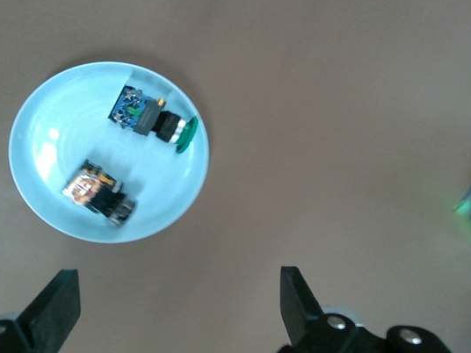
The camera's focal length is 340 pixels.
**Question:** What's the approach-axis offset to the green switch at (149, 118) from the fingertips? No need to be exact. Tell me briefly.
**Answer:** Around 15 cm forward.

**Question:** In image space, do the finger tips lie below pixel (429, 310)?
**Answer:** No.

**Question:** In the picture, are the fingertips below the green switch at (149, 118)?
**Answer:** Yes.

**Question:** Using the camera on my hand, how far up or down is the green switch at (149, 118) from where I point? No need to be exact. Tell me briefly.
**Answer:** Go 7 cm up.

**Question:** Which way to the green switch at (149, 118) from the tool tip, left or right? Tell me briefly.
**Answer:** The green switch at (149, 118)? left.

